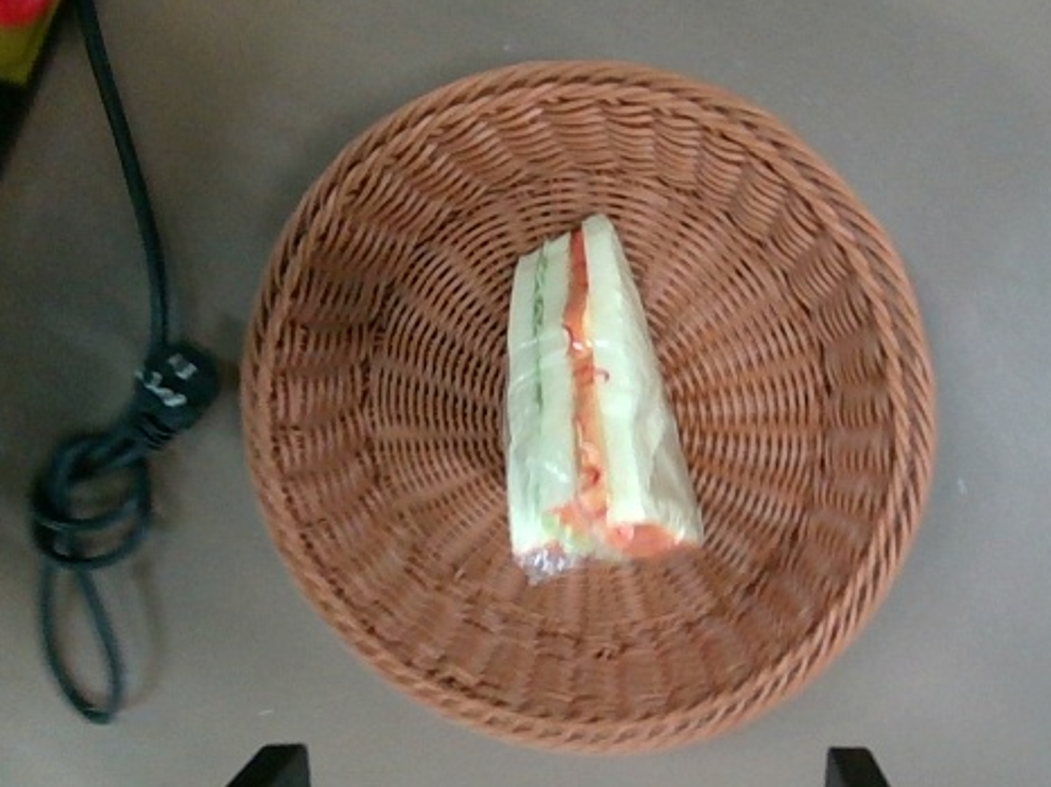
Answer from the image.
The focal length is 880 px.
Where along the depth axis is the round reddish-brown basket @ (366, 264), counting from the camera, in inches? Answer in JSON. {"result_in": 15.2}
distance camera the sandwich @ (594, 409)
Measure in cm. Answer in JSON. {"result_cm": 31.5}
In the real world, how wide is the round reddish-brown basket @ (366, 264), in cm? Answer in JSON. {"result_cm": 28.9}
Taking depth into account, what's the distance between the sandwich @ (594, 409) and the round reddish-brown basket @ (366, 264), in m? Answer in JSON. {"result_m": 0.145}
